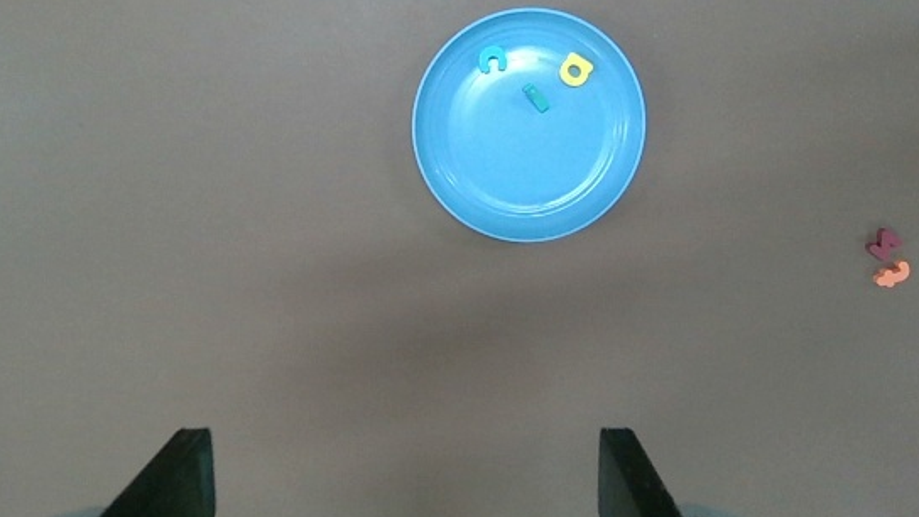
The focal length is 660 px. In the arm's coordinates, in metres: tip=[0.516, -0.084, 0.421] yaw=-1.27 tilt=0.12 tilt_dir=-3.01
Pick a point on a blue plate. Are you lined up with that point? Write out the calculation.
Blue plate: pixel (529, 132)
Spot straight below the gripper: (446, 171)
Offset right in the picture: about 0.072 m
Offset up in the picture: about 0.032 m
Picture right, in the arm's axes = (cos(yaw), sin(yaw)) = (cos(-1.27), sin(-1.27)) = (0.296, -0.955)
Picture up, in the arm's axes = (-sin(yaw), cos(yaw)) = (0.955, 0.296)
Move = offset right * picture right + offset up * picture up = 0.072 * (0.296, -0.955) + 0.032 * (0.955, 0.296) = (0.052, -0.059) m
Goal = tip + move = (0.516, -0.084) + (0.052, -0.059) = (0.568, -0.143) m
Distance to move = sqrt(0.052^2 + (-0.059)^2) = 0.079 m
Lined up (within 0.02 m)? 0.079 >= 0.02, so no
